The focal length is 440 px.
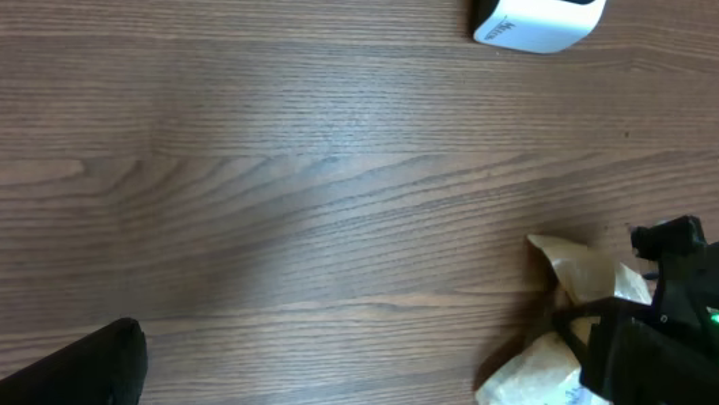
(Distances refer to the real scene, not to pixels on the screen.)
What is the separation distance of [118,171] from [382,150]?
20.3 centimetres

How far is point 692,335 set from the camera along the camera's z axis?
10.74 inches

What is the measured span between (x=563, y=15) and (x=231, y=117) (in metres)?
0.268

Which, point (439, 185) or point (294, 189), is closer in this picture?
point (294, 189)

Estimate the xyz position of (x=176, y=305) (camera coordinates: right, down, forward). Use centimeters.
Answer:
(-14.2, 7.9, 34.6)

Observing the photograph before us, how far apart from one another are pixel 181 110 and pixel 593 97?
366mm

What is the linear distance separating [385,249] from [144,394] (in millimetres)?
219

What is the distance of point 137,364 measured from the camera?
9.6 cm

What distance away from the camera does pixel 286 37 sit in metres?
0.346

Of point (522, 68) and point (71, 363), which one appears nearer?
point (71, 363)

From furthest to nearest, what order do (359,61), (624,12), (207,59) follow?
(624,12) > (359,61) > (207,59)

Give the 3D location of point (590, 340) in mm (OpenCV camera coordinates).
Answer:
(165, 98, 311)

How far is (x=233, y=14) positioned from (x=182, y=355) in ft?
0.878

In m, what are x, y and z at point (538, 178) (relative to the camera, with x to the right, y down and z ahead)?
(0.166, -0.022, 0.403)

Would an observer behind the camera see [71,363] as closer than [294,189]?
Yes

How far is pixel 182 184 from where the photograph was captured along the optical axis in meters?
0.340

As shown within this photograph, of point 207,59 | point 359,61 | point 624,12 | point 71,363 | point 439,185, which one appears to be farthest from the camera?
point 624,12

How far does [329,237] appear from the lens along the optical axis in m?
0.367

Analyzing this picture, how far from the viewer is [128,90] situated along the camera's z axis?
1.071 ft

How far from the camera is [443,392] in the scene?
1.318 feet

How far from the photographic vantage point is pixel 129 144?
0.330 metres

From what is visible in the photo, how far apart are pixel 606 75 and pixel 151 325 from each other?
45.5cm

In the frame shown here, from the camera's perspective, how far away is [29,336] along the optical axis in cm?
32.7
